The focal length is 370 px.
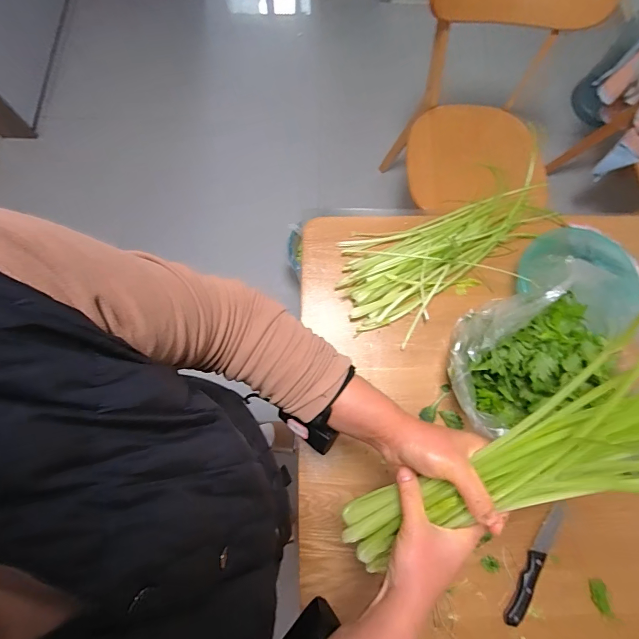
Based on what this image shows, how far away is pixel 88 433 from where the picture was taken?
18.6cm

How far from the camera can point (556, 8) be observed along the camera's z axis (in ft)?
3.066

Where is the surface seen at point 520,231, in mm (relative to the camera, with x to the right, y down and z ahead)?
(398, -175, 736)

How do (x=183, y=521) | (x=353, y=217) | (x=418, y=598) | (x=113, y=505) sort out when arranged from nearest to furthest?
(x=113, y=505), (x=183, y=521), (x=418, y=598), (x=353, y=217)

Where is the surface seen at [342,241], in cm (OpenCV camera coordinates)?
(4.3, -14.9, 70.6)

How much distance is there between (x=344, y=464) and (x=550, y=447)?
1.180 feet

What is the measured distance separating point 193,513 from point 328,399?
6.35 inches

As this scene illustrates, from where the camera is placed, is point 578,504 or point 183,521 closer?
point 183,521

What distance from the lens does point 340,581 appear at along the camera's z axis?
55.4 cm

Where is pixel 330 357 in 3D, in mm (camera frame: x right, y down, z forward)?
(11, 38, 375)

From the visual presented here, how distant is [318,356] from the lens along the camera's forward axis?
1.218 ft

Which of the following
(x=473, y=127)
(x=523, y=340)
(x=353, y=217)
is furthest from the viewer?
(x=473, y=127)

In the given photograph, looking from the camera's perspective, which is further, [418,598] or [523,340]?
[523,340]

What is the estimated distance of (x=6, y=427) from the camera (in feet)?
0.505

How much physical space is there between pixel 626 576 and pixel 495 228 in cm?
59.9

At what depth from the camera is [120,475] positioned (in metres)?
0.197

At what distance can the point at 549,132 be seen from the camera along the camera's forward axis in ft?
5.818

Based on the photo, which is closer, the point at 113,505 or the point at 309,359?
the point at 113,505

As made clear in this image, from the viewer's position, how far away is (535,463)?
12.34 inches

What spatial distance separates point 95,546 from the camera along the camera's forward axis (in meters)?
0.175

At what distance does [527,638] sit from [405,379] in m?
0.410

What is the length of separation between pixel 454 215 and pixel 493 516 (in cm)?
54.1
